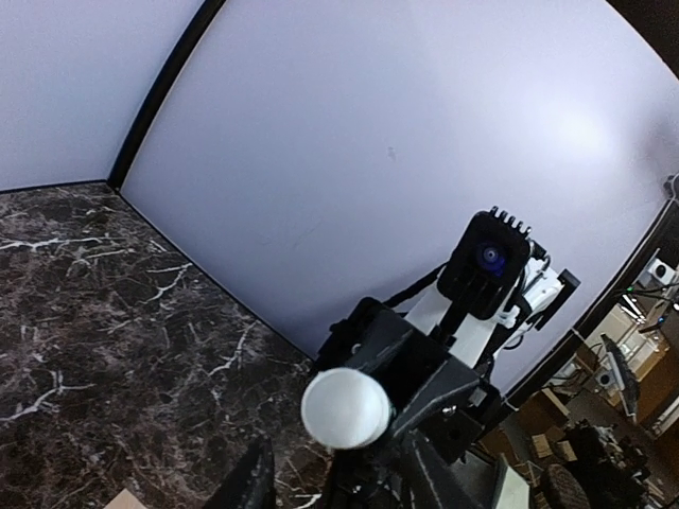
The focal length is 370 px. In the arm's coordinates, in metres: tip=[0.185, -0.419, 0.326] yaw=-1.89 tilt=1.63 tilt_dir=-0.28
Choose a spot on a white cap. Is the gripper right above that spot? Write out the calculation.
White cap: pixel (345, 403)
Going straight down, the gripper lands at: (339, 448)
Error right in the image ≈ -0.009 m
Error up in the image ≈ 0.001 m
Image right, in the arm's axes = (cos(yaw), sin(yaw)) = (cos(-1.89), sin(-1.89)) = (-0.314, -0.949)
Image up, in the arm's axes = (-sin(yaw), cos(yaw)) = (0.949, -0.314)
Move = error right * image right + error up * image up = -0.009 * (-0.314, -0.949) + 0.001 * (0.949, -0.314) = (0.004, 0.008) m
Target = tip + move = (0.185, -0.419) + (0.004, 0.008) = (0.189, -0.411) m
Distance to move = sqrt(0.004^2 + 0.008^2) = 0.009 m
Lined up (within 0.02 m)? 0.009 < 0.02, so yes
